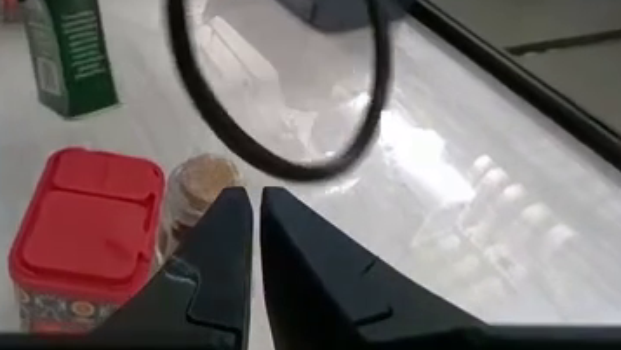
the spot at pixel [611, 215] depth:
44 centimetres
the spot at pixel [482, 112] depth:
49 centimetres
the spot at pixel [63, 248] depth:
19 centimetres
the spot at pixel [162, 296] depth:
7 centimetres
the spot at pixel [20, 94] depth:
35 centimetres
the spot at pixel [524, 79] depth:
52 centimetres
